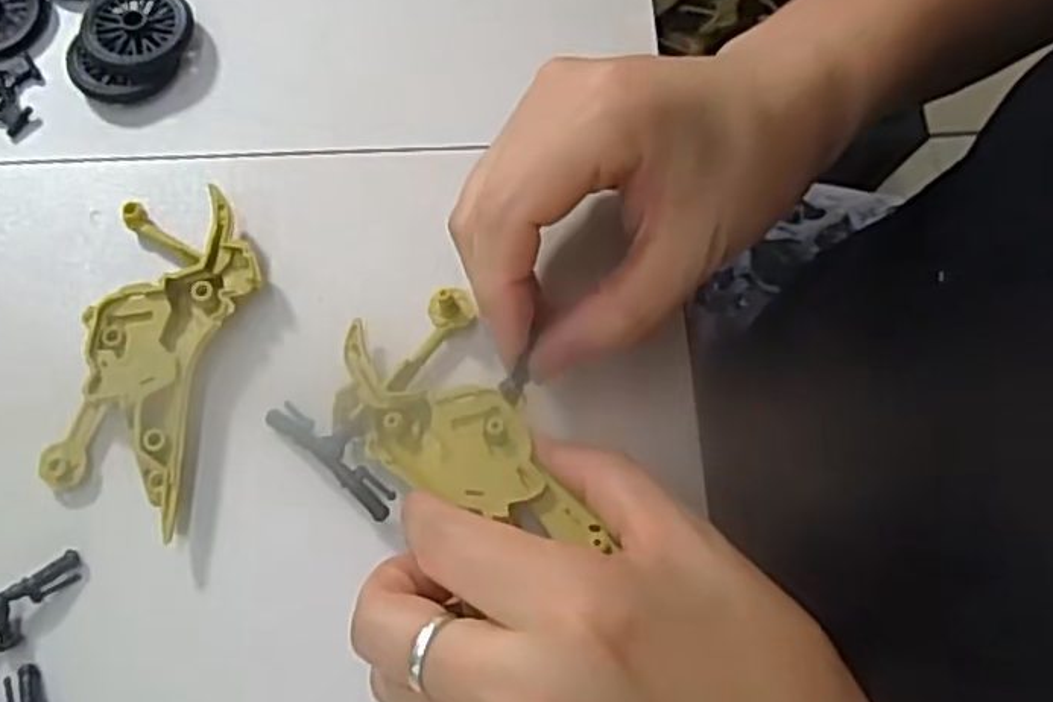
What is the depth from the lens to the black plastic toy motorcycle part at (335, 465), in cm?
26.3
